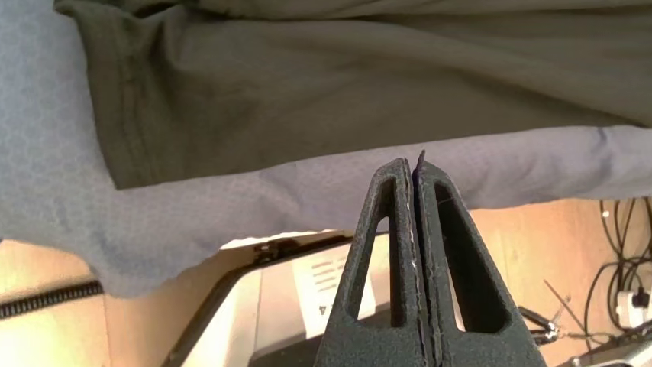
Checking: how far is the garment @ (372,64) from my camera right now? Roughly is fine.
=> 0.27 m.
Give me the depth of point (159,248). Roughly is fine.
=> 0.31 m.
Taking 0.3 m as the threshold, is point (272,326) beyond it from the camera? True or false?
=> True.
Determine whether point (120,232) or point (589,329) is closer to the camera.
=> Point (120,232).
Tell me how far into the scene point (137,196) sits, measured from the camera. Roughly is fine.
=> 0.27 m.
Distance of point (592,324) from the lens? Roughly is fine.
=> 1.20 m.
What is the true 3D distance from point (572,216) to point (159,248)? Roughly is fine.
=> 1.14 m.
